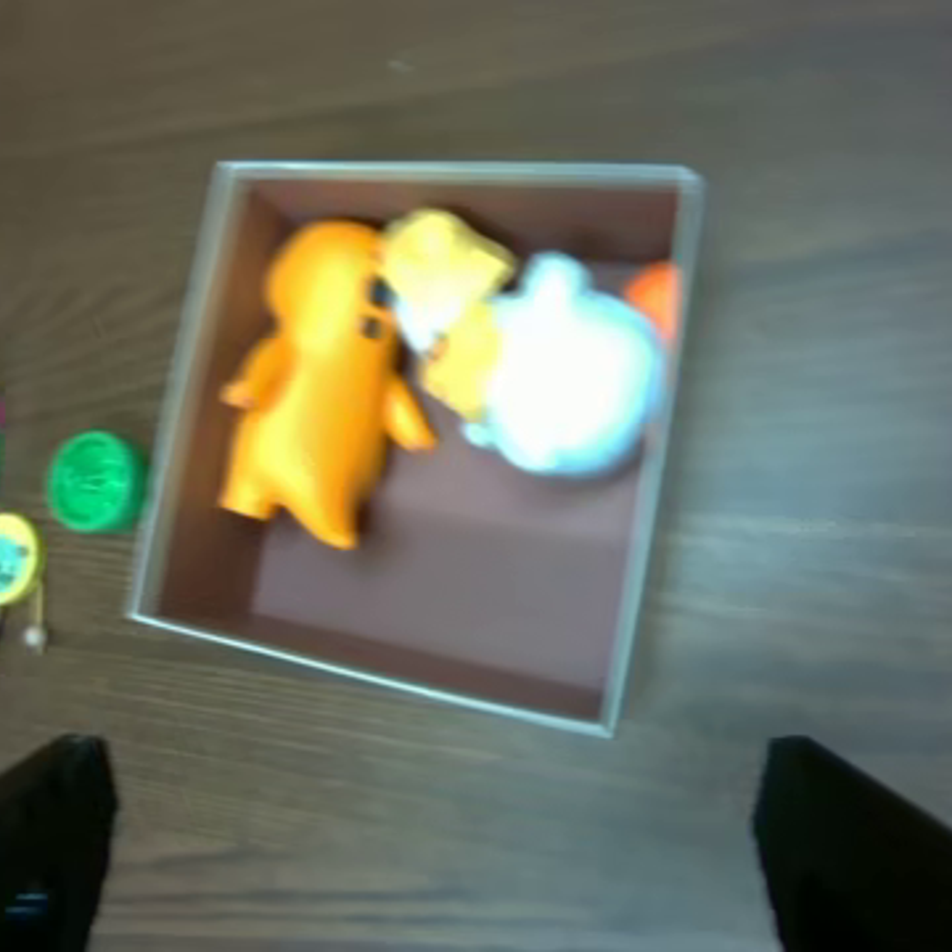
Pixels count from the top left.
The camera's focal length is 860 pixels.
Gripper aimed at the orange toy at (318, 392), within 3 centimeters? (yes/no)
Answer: no
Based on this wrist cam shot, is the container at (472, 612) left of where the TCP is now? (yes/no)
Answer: no
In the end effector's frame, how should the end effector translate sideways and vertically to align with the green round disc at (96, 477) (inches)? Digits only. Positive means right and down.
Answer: -6.6, 4.5
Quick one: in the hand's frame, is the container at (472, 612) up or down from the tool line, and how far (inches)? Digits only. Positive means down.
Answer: 5.7
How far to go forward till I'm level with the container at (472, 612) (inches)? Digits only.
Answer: 9.9
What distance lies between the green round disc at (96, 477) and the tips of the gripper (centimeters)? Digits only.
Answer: 38.3
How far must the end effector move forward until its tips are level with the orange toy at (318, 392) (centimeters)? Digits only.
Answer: 26.9
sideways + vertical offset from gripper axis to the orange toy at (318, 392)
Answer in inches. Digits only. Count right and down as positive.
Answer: -1.7, 1.9
